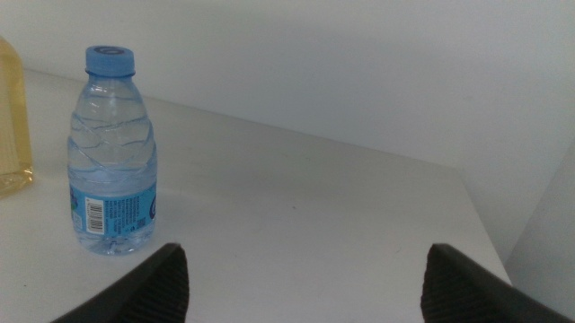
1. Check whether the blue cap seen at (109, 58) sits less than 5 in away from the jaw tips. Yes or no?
no
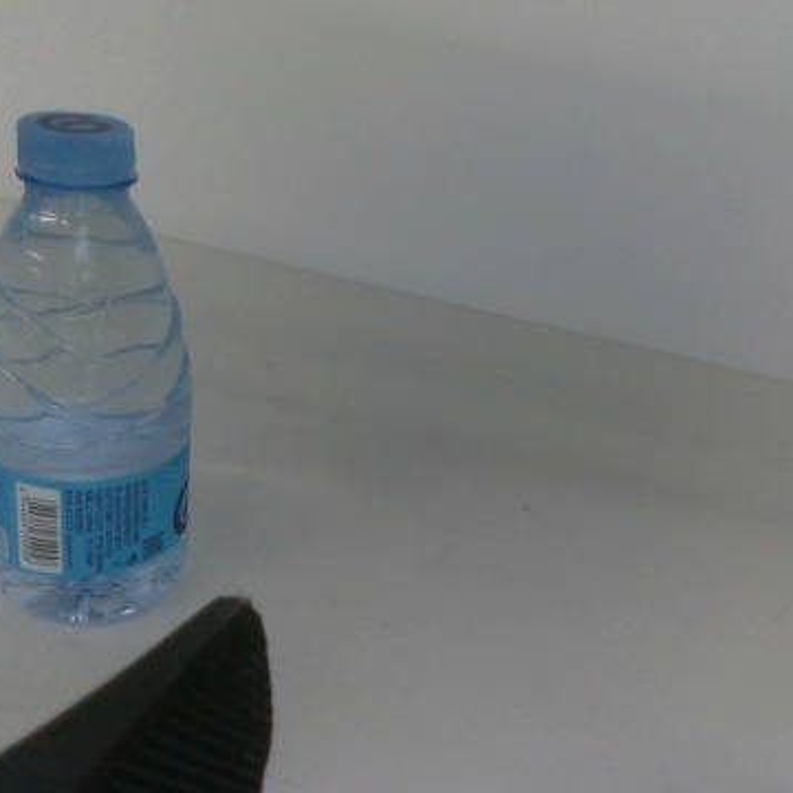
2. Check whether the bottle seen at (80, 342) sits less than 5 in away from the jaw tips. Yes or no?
no
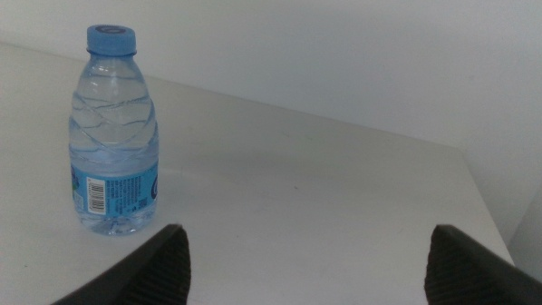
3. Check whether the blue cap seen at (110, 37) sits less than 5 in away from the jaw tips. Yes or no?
no
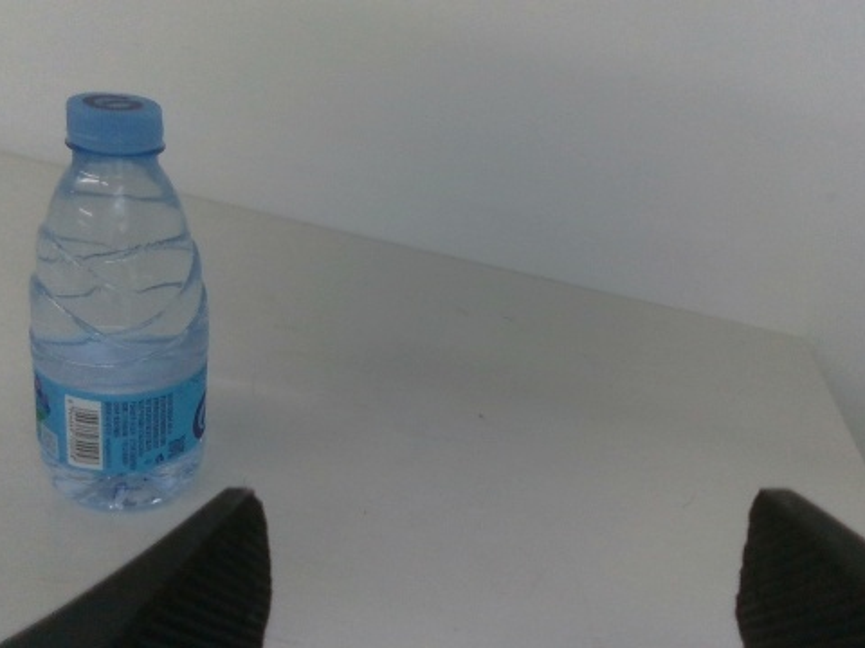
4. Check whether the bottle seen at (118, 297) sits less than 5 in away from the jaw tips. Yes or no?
no
